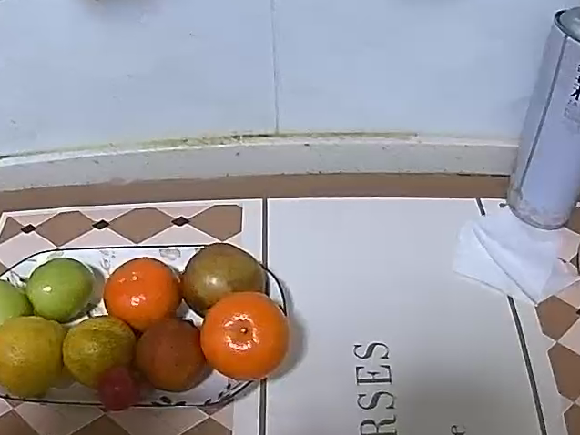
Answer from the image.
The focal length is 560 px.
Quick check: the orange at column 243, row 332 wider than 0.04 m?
yes
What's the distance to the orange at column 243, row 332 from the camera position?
In camera coordinates, the orange at column 243, row 332 has a depth of 37.9 cm.
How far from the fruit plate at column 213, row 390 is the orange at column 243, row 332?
Taking depth into account, the orange at column 243, row 332 and the fruit plate at column 213, row 390 are 6.5 cm apart.
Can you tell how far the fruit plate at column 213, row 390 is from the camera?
The z-distance from the camera to the fruit plate at column 213, row 390 is 41.9 cm.
